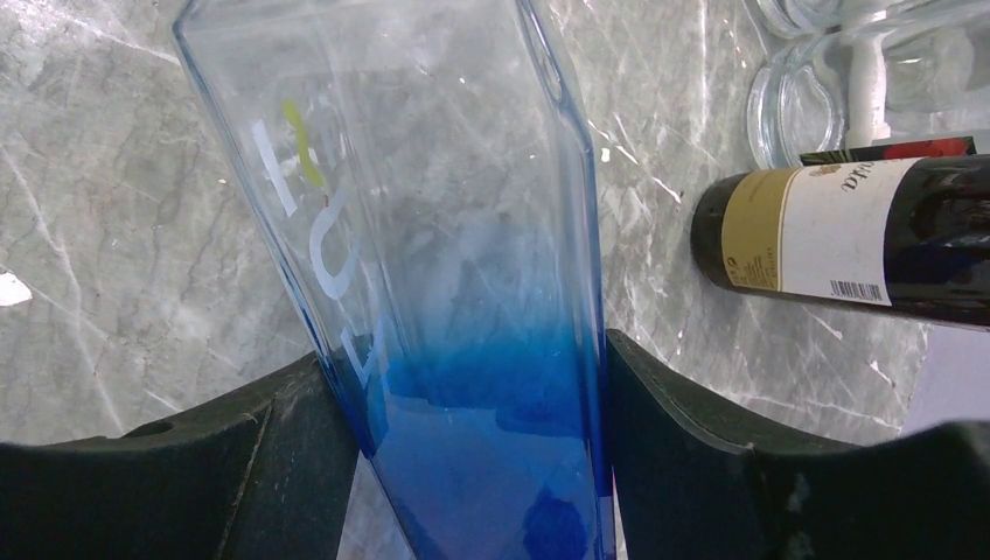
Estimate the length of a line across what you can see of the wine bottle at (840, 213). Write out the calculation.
Physical size ≈ 6.9 cm
Opposite edges: (840, 163), (840, 306)
Size in the image = 306 - 163 = 143 px
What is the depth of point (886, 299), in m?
0.225
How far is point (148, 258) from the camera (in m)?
0.172
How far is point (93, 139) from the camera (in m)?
0.161
